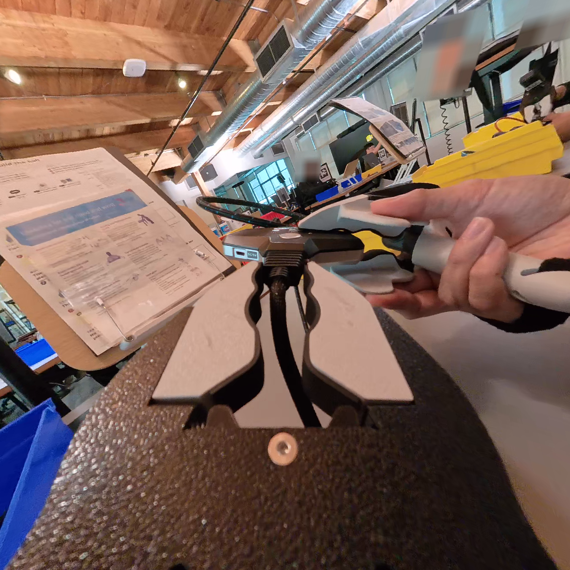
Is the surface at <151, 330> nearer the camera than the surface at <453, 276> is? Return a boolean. false
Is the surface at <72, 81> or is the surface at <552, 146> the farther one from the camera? the surface at <72, 81>
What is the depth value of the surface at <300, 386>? 11.0 cm
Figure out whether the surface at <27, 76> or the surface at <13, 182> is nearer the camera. the surface at <13, 182>
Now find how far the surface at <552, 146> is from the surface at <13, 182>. 109.0 cm
